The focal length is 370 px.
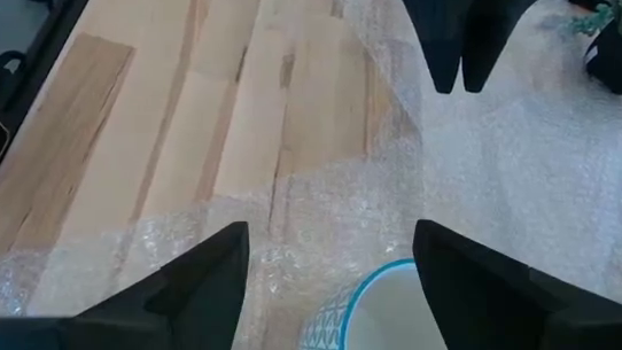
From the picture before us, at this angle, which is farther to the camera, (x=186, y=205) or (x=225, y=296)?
(x=186, y=205)

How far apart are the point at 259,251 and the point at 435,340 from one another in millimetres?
145

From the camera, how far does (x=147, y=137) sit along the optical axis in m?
0.27

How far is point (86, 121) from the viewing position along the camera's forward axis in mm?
257

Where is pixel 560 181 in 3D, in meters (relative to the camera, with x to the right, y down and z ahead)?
(0.252, 0.007, 0.379)

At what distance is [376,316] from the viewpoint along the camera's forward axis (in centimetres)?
26.7

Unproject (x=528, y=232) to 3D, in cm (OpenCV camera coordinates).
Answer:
(19.7, 5.2, 34.0)

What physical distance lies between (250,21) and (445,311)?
31.6 centimetres

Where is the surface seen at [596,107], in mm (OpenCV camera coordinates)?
(340, -81, 446)

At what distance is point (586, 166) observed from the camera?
0.40 m

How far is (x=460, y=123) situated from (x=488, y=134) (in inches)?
1.25

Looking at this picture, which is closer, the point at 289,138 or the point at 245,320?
the point at 245,320

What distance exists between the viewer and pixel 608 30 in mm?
424

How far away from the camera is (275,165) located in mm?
288

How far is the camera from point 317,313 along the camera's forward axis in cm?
25.4

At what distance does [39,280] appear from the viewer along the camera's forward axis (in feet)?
0.69

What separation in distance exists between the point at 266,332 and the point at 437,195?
7.17 inches

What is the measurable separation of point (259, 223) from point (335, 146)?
3.68 inches

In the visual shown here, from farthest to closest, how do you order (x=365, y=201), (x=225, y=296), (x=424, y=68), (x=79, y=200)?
(x=424, y=68)
(x=365, y=201)
(x=79, y=200)
(x=225, y=296)

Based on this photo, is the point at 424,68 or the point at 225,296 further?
the point at 424,68

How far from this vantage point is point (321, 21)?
36.5 cm

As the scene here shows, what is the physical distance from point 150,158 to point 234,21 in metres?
0.15

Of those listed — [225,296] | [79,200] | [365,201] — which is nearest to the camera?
[225,296]
